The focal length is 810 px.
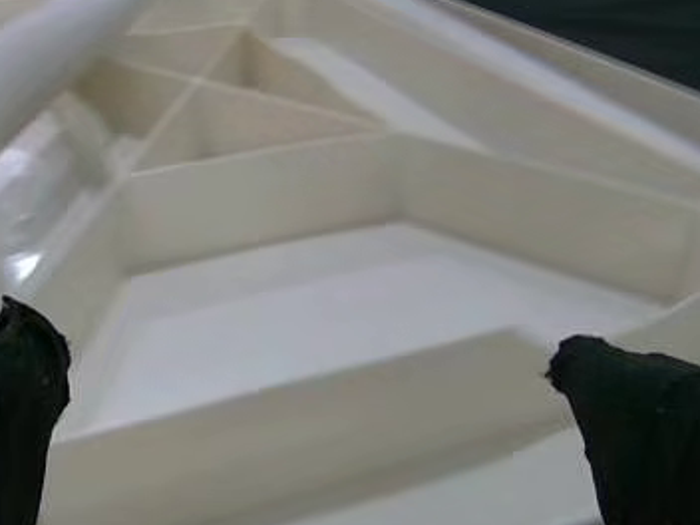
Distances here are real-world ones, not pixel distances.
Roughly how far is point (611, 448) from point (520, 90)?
234 millimetres

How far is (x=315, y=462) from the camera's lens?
16.3 centimetres

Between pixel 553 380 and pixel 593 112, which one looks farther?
pixel 593 112

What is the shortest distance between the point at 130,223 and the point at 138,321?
4.0cm

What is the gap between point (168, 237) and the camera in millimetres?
256

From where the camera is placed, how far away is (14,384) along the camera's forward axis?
84 millimetres

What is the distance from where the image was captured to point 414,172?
27.0 centimetres

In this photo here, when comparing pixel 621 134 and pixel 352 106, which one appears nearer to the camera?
pixel 621 134

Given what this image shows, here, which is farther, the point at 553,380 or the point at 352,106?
the point at 352,106

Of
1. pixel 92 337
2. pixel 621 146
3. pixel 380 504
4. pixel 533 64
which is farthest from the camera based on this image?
pixel 533 64

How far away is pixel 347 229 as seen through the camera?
0.275m

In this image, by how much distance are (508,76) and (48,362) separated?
0.844ft

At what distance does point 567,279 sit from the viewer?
0.803 ft

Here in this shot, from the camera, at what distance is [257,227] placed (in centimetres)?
26.6

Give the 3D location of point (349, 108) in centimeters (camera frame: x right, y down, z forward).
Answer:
(-0.1, -6.6, 35.0)

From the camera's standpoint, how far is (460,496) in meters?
0.161

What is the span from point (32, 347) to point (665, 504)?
0.229 feet

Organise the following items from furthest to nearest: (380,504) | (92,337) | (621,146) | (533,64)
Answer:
(533,64) → (621,146) → (92,337) → (380,504)

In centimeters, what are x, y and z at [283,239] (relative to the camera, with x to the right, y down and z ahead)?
(-2.2, -0.8, 26.9)

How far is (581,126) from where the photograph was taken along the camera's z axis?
11.18 inches

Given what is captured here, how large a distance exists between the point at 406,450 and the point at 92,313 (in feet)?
0.344

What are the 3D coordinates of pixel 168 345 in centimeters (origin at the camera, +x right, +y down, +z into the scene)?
(-5.0, 2.3, 21.8)

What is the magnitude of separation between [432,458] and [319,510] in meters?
0.027
